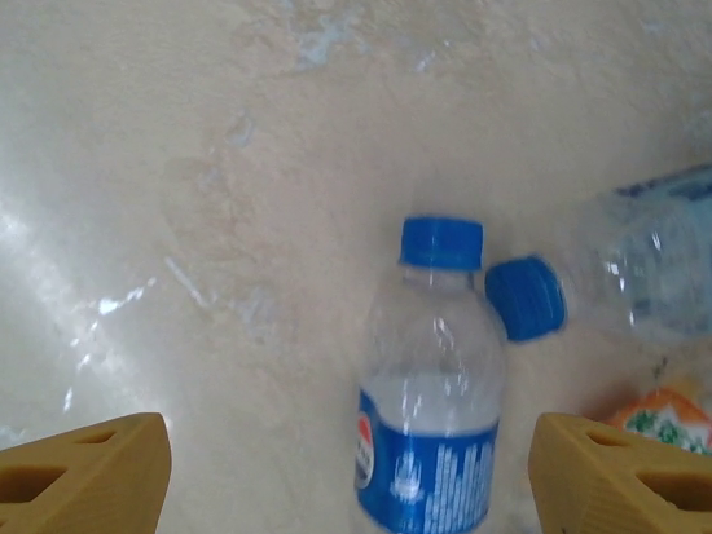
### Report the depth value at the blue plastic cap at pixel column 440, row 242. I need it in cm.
Depth: 18.3 centimeters.

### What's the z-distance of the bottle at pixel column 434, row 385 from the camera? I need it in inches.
Roughly 7.0 inches from the viewpoint.

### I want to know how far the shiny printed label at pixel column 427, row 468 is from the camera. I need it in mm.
Estimated at 178 millimeters.

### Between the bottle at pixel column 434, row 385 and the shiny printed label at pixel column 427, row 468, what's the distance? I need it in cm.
About 2.8 centimeters.

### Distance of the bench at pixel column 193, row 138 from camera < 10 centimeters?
No

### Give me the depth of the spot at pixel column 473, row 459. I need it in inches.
It's 7.1 inches away.

